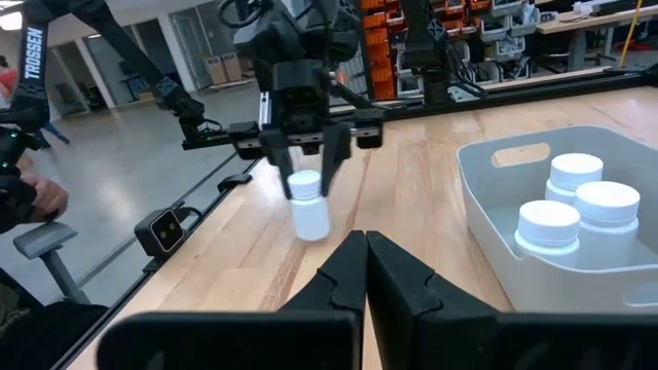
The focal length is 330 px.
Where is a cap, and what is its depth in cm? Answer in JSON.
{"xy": [304, 179], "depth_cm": 35.0}
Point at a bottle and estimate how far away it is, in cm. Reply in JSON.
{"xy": [309, 201], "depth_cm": 35.3}
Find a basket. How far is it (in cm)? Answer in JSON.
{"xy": [547, 288], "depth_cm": 20.1}
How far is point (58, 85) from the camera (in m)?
4.706
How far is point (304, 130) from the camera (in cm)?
39.1
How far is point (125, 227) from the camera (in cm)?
241.0
